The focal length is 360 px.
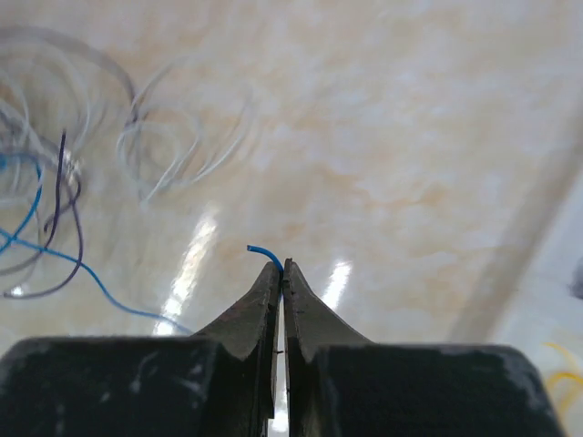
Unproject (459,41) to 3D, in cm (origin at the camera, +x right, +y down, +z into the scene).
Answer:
(13.3, -14.2, 27.9)

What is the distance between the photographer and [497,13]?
28.3cm

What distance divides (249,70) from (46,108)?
13.9cm

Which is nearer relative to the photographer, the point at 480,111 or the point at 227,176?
the point at 227,176

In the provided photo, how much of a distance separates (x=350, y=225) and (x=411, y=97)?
0.359 ft

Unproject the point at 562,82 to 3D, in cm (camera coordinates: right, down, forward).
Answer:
(22.3, -11.5, 29.1)

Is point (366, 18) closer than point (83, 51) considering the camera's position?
No

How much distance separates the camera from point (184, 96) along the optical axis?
0.249 meters

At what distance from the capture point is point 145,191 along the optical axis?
245 millimetres

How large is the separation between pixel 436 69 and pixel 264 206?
171 millimetres

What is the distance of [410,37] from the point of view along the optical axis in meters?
0.273

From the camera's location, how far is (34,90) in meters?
0.236

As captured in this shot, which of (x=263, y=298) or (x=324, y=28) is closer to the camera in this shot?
(x=263, y=298)

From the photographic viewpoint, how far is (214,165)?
25.2 cm

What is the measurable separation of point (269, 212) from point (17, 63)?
0.194 metres

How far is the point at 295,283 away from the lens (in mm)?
115

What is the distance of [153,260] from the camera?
0.807 feet

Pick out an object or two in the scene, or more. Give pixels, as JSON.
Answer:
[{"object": "thin blue cable", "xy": [260, 249]}]
